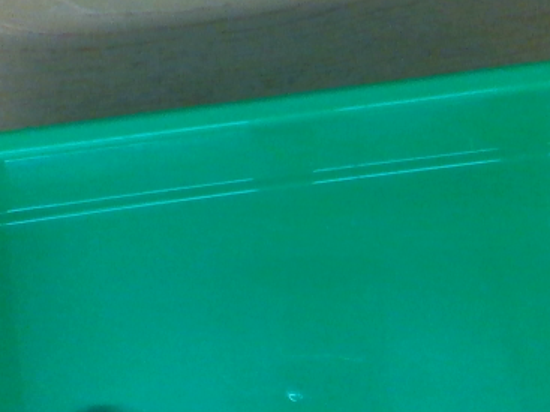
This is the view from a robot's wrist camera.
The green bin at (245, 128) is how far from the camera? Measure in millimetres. approx. 387 millimetres
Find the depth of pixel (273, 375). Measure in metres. approx. 0.510 metres
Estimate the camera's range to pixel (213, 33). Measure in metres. approx. 0.516 metres
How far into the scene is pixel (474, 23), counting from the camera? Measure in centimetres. approx. 51.0 centimetres
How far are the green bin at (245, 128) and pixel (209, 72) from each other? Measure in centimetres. approx. 13.7 centimetres
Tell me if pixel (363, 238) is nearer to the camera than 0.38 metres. no
